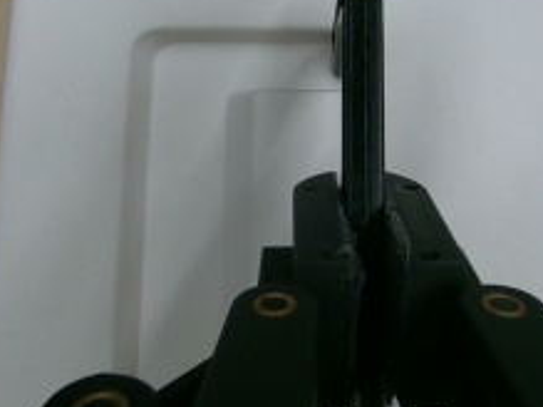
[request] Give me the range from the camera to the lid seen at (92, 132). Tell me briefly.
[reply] Depth: 132 mm.
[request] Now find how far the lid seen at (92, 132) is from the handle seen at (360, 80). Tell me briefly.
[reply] Close to 70 mm.
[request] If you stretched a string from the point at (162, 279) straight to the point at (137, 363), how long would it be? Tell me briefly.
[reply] Around 19 mm.
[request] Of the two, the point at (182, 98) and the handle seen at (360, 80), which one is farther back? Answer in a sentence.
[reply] That would be the point at (182, 98).
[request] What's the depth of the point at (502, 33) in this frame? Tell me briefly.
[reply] Roughly 137 mm.
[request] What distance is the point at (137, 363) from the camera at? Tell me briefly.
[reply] Estimated at 125 mm.
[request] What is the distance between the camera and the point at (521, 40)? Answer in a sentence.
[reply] It's 136 mm away.
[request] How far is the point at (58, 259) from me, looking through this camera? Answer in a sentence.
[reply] It's roughly 124 mm from the lens.
